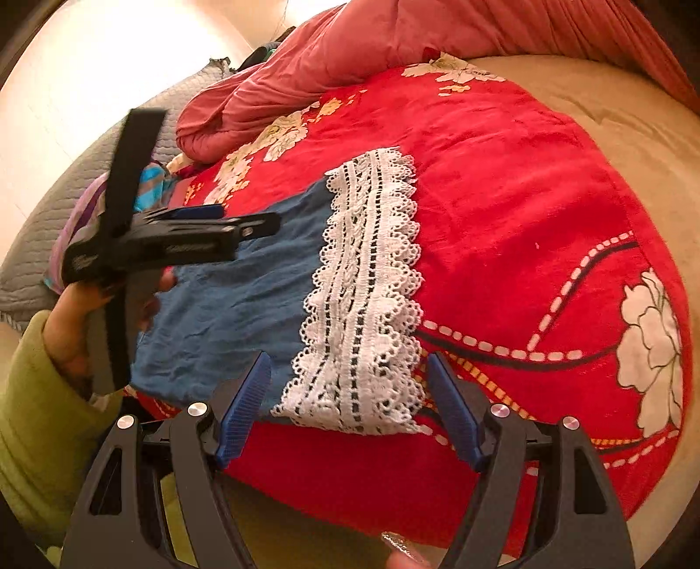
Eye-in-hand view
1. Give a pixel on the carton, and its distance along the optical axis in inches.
not visible
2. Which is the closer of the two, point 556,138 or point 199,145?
point 556,138
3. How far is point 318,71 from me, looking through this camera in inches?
roughly 19.1 inches
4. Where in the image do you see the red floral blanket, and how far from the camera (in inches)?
503,184, 5.3 inches
